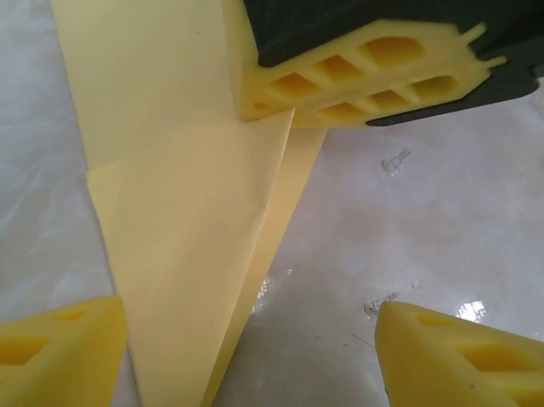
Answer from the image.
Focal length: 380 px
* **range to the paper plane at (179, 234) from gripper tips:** 3cm.
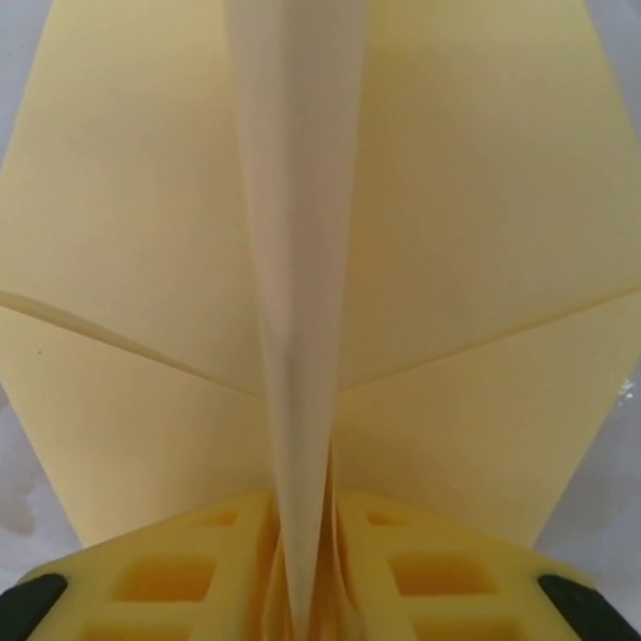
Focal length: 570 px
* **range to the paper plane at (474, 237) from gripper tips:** 5cm.
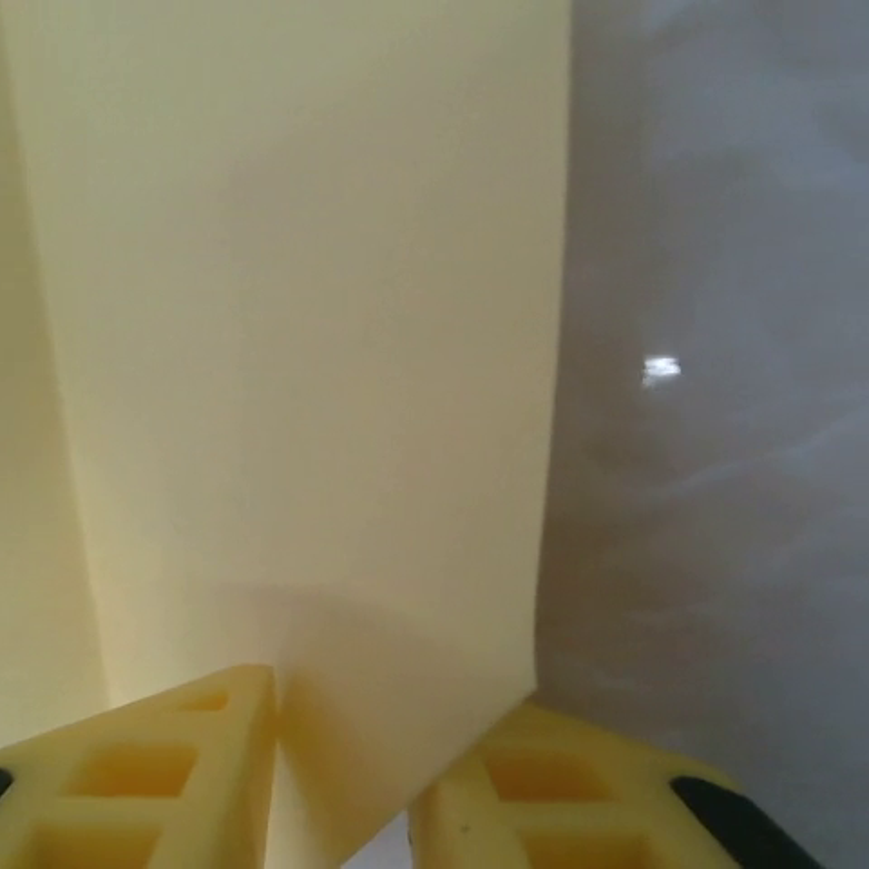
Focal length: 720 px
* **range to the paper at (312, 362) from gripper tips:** 4cm.
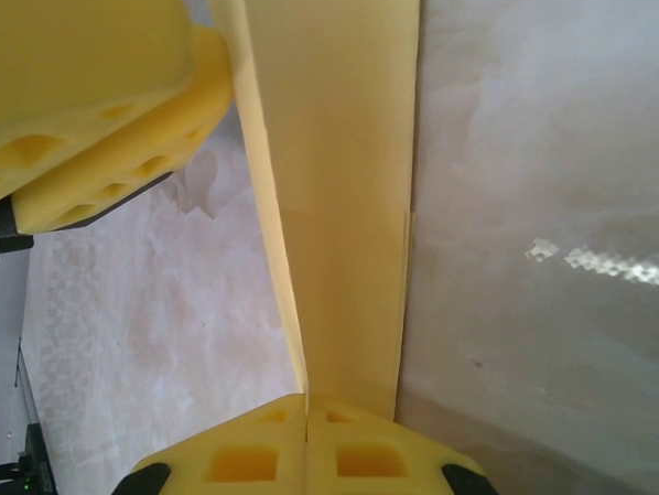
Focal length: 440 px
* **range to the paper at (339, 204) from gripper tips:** 5cm.
